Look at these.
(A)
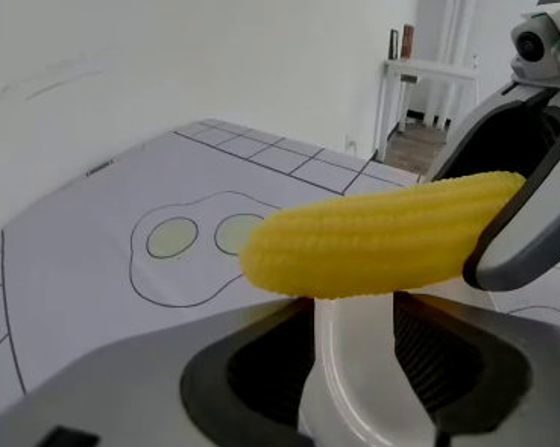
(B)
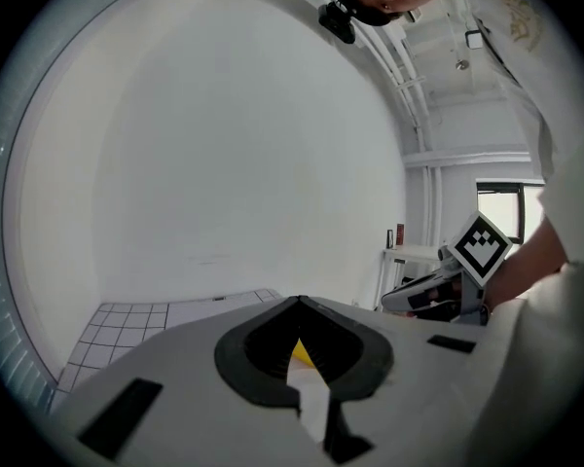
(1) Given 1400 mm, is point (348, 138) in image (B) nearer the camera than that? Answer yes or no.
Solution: yes
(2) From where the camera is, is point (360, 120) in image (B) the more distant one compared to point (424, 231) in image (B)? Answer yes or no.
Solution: no
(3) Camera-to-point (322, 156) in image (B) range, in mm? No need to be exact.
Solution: Roughly 677 mm.
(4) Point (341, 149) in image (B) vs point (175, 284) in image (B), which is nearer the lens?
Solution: Looks like point (175, 284) in image (B).
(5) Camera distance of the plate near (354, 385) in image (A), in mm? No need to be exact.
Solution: 103 mm or so.
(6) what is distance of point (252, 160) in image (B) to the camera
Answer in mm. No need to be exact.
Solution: Around 475 mm.
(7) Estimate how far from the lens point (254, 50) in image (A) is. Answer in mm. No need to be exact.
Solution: That's 420 mm.
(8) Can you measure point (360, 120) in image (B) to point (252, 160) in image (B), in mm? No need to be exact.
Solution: 1023 mm
